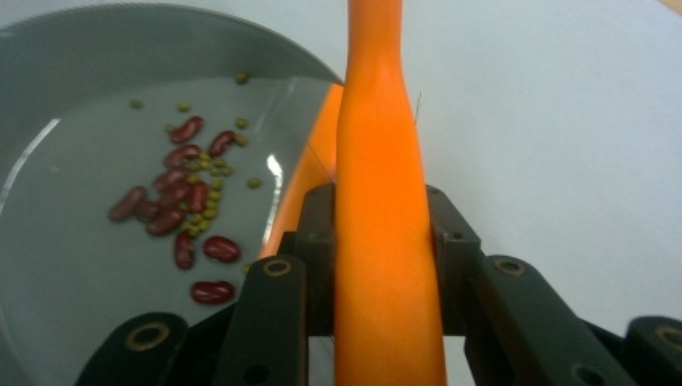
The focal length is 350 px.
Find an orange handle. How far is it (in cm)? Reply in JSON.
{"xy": [386, 322], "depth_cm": 7.1}
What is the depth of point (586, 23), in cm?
21.7
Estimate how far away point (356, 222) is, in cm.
8.3
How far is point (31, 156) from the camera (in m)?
0.155
